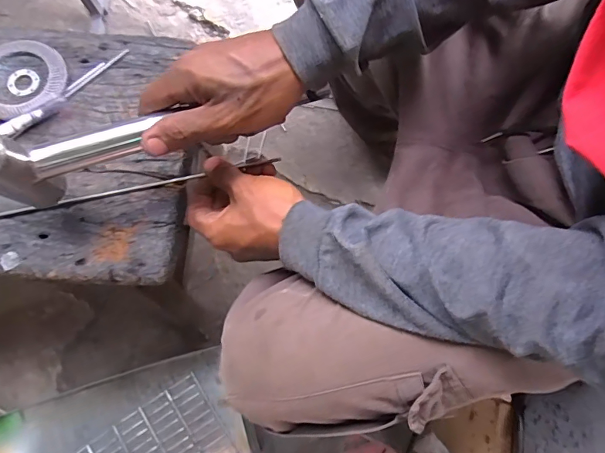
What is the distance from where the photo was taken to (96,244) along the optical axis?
0.400m

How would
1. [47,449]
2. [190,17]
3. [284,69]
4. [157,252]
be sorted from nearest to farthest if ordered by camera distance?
[284,69] → [157,252] → [47,449] → [190,17]

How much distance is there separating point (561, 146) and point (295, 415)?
0.302 meters

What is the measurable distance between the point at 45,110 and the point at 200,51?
195 millimetres

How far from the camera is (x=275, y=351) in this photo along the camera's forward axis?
0.314 metres

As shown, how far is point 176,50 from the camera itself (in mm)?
448

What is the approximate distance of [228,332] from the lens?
338 mm

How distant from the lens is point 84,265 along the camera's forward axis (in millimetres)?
397

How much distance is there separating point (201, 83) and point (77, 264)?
0.668 feet

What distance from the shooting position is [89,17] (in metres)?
0.883

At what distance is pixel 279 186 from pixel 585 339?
0.232 metres

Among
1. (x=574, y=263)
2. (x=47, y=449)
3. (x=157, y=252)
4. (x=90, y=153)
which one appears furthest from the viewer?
(x=47, y=449)

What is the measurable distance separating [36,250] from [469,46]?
0.430 meters

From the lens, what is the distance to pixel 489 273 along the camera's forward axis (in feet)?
0.897

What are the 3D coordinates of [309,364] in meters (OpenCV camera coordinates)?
(0.006, 0.097, 0.308)

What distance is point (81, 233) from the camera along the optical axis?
0.403m

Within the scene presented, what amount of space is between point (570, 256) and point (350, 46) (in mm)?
196

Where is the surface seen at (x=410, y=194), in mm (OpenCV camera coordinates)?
(95, -29, 381)

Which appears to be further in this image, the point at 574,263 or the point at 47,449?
the point at 47,449

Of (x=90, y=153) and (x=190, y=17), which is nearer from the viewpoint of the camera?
(x=90, y=153)

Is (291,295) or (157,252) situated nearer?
(291,295)

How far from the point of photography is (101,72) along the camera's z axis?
441mm

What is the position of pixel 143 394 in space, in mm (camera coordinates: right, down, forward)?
(-232, 249, 665)
